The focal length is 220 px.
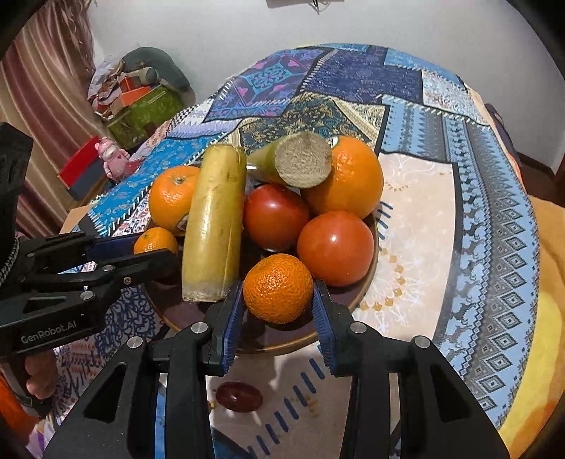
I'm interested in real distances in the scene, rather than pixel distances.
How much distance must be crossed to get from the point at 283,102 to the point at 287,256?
0.318 meters

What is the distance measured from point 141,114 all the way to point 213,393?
1518mm

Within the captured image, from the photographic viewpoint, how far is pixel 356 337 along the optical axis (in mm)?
70

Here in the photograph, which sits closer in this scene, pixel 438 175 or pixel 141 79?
pixel 438 175

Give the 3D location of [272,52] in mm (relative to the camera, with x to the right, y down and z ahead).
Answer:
(-19, -1065, 955)

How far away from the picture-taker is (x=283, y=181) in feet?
0.409

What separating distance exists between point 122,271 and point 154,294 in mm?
43

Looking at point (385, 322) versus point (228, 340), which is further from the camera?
point (385, 322)

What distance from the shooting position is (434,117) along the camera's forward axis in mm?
219

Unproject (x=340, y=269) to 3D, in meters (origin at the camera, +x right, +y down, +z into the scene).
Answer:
(0.036, 0.020, 0.117)

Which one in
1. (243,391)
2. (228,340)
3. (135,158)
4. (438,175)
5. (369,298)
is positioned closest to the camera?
(228,340)

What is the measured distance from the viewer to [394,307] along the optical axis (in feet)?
0.402

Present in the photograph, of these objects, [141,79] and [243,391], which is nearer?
[243,391]

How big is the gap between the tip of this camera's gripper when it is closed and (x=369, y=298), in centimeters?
6.1

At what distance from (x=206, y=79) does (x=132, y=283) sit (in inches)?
62.54

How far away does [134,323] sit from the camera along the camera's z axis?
0.140m

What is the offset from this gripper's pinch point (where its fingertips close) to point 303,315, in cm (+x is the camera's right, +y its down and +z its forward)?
(1.5, 1.1, -0.7)

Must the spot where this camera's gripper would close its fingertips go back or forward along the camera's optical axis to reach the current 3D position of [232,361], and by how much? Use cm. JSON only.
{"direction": "back", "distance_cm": 5.4}

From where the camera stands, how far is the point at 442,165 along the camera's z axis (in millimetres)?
174

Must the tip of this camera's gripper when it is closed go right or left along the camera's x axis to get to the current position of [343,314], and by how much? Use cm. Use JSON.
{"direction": "right", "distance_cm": 2.8}

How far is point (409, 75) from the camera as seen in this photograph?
272mm

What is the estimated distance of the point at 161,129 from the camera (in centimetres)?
86.1

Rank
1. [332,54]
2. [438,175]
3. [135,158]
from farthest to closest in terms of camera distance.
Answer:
1. [135,158]
2. [332,54]
3. [438,175]

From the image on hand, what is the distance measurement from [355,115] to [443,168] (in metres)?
0.146

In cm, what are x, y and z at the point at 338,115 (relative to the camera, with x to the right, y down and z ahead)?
(8.6, -16.3, 26.1)

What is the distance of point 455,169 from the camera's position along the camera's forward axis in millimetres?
161

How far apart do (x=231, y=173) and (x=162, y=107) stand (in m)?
1.536
